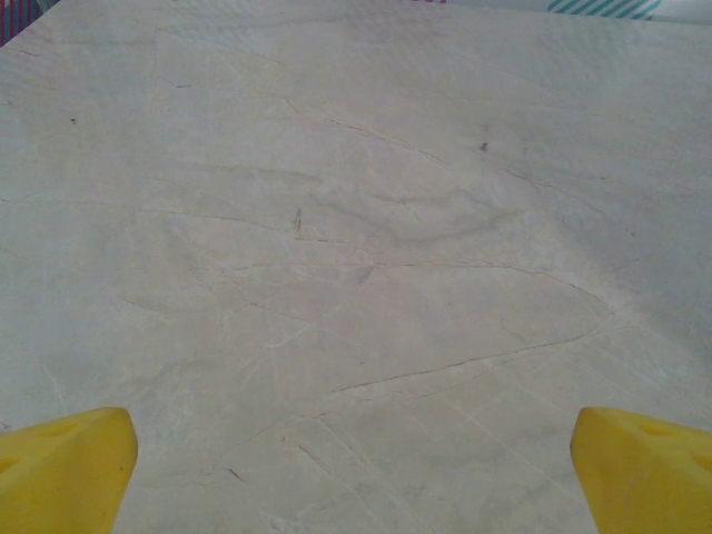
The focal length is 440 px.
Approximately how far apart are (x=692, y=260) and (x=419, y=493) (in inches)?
6.44

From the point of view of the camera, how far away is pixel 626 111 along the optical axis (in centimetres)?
26.8

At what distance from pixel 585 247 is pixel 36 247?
0.243 m

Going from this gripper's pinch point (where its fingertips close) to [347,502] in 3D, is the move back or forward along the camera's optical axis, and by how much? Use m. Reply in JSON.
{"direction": "forward", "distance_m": 0.038}

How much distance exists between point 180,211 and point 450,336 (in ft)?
0.435

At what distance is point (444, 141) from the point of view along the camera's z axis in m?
0.242

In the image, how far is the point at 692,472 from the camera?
64mm

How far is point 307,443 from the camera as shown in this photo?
0.463 feet

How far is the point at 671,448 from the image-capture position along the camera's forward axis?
0.070 meters

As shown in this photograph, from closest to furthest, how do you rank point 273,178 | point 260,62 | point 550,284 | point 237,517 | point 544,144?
point 237,517, point 550,284, point 273,178, point 544,144, point 260,62

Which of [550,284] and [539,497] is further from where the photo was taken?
[550,284]

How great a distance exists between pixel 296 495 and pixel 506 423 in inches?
2.87

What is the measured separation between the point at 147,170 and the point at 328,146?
3.69 inches

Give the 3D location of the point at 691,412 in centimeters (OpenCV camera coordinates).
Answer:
(12.0, 5.0, 15.2)

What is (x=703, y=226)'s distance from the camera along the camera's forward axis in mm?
209

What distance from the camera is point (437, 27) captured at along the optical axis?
1.087 feet

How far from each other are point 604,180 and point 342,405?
18.2cm

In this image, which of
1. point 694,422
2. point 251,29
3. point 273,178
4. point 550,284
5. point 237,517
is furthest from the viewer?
point 251,29

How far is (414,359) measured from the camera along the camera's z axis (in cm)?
16.1

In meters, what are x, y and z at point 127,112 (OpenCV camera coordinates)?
(-0.128, -0.089, 0.249)

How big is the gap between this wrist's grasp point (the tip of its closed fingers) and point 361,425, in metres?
0.055

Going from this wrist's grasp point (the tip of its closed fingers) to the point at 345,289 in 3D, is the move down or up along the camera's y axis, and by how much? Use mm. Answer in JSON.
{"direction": "up", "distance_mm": 27}

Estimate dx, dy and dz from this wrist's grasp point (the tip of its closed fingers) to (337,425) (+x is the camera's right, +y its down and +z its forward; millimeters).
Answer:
(-5, 17, 52)

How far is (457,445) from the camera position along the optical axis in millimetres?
142

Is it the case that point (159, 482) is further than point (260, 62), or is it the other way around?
point (260, 62)

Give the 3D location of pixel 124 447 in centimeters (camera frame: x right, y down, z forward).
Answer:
(-4.7, 3.7, 9.0)

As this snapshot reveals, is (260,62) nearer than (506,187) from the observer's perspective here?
No
